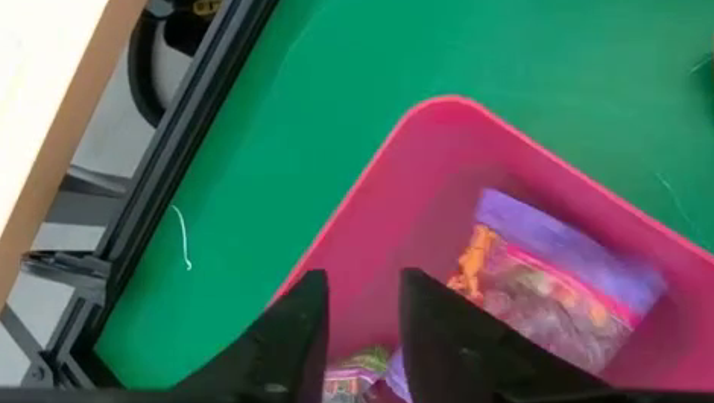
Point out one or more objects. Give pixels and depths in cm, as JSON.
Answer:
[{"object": "purple packet", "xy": [552, 277], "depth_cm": 16.5}]

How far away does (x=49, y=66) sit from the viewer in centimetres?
31.5

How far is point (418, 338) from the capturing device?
89mm

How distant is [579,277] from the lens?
6.39 inches

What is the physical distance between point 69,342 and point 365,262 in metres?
0.208

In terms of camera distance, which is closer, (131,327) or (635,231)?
(635,231)

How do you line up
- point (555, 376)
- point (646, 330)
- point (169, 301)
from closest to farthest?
point (555, 376)
point (646, 330)
point (169, 301)

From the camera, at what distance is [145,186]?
11.28 inches

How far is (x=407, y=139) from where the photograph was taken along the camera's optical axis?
0.176m

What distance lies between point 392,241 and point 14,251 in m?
0.284

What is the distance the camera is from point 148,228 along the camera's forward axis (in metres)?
0.294

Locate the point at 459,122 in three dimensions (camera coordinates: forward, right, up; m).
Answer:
(0.179, 0.036, 0.028)

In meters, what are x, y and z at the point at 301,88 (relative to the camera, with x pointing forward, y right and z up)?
(0.262, -0.030, 0.060)

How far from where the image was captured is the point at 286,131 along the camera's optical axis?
0.866ft

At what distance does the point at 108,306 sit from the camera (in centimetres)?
29.6

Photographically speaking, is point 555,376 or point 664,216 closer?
point 555,376

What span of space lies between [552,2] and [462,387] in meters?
0.196
